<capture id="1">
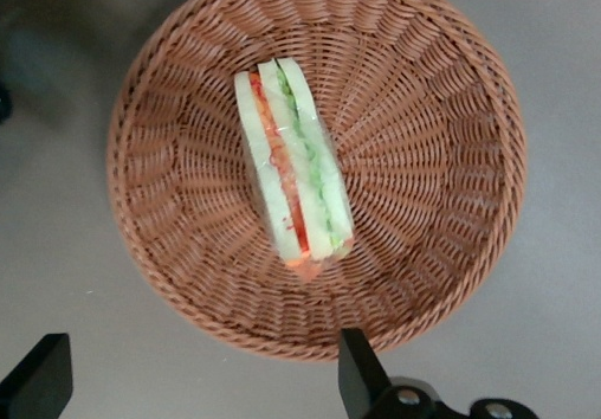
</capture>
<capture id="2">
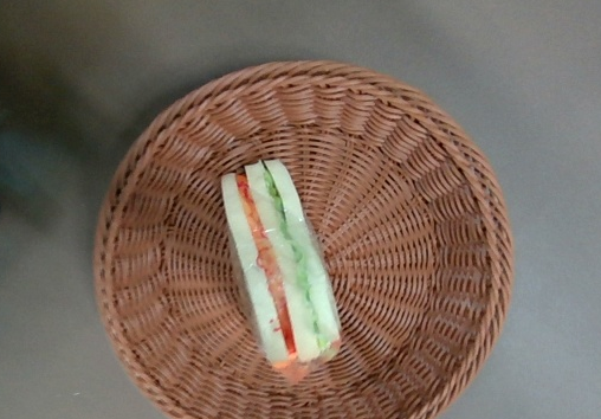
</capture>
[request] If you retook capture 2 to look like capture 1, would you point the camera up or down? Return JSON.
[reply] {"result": "down"}
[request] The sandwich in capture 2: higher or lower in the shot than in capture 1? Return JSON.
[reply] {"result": "lower"}
